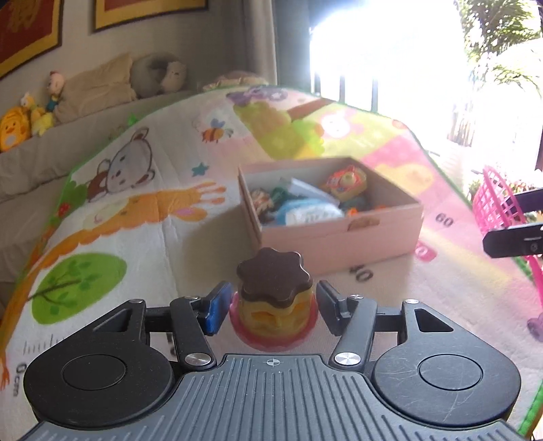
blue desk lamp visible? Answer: No.
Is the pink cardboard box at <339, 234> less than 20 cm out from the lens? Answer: No.
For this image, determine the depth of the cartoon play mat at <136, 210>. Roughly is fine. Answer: 42 cm.
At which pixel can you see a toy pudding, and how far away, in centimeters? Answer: <274, 302>, 11 cm
